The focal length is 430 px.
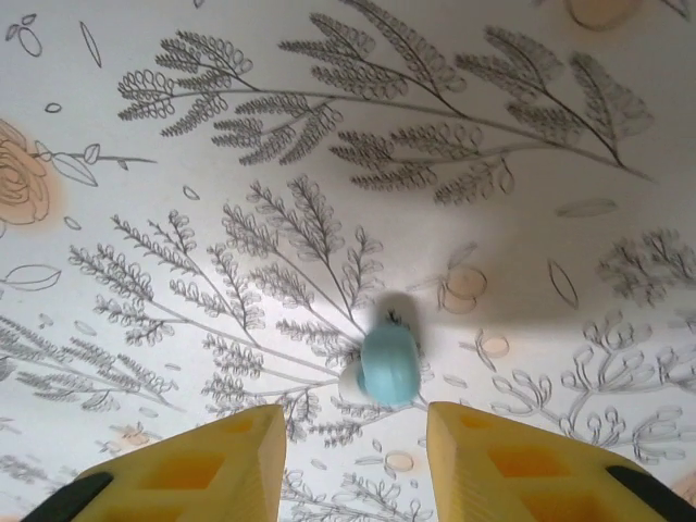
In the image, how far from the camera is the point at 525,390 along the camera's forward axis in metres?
0.11

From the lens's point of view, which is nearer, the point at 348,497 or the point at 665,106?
the point at 665,106

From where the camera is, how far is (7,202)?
0.369ft

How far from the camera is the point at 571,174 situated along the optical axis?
0.279 ft

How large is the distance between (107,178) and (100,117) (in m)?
0.01

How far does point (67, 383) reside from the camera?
14.5 cm

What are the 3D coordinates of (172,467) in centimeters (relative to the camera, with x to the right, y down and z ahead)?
(-3.0, 3.4, 7.0)

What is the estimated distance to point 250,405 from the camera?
0.14 meters

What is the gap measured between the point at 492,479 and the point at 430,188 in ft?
0.18

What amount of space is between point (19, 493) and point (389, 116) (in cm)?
23.1

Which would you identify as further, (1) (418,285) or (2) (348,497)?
(2) (348,497)

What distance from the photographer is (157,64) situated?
0.09 m

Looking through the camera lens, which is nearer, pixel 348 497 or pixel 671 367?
pixel 671 367

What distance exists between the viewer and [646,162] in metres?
0.08

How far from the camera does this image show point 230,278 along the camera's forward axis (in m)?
0.11

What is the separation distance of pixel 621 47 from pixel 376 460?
0.13 metres

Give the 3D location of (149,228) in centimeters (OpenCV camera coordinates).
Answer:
(-5.2, -0.8, 10.9)

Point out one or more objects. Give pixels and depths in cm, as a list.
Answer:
- table (163, 163): 9.9 cm
- loose teal earbud (388, 364): 10.2 cm
